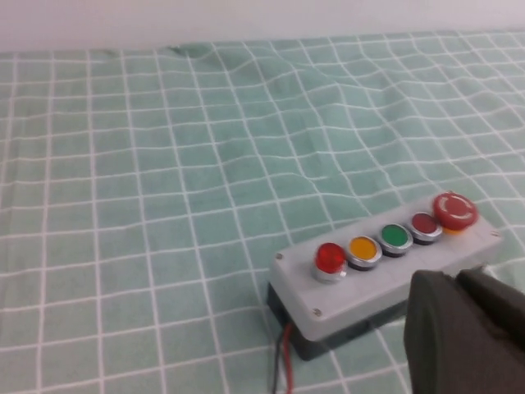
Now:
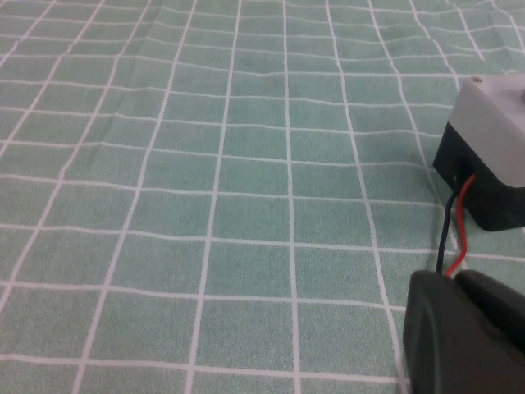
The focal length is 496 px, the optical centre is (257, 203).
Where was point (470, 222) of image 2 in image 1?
[294, 355]
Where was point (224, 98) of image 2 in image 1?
[94, 264]
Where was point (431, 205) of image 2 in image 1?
[266, 348]
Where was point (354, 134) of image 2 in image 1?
[206, 281]
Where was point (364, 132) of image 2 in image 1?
[213, 277]
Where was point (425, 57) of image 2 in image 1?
[255, 178]
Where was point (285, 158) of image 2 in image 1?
[153, 323]
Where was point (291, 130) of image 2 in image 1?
[155, 289]
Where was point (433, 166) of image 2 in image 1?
[266, 303]
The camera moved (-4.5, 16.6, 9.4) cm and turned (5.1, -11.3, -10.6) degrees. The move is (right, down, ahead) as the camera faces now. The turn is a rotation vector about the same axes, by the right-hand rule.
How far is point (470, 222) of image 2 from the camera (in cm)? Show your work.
Match in image 1: (294, 355)
Lens distortion: small
Corrected for the turn = (294, 355) rotated by (-5.1, 11.3, 10.6) degrees = (362, 424)
Shift in y = 424 - 222 = 202 px
Pixels from centre = 424 - 203 = 221 px
Depth = (focal length * move down - pixels from centre * move ahead) / shift = (496 * 16.6 - 221 * 9.4) / 202 = (8233.6 - 2077.4) / 202 = 6156.2 / 202 = 30.5 cm
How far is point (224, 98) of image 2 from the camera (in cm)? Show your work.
Match in image 1: (94, 264)
Lens distortion: small
Corrected for the turn = (94, 264) rotated by (-5.1, 11.3, 10.6) degrees = (183, 284)
Shift in y = 284 - 98 = 186 px
Pixels from centre = 284 - 203 = 81 px
Depth = (focal length * move down - pixels from centre * move ahead) / shift = (496 * 16.6 - 81 * 9.4) / 186 = (8233.6 - 761.4) / 186 = 7472.2 / 186 = 40.2 cm
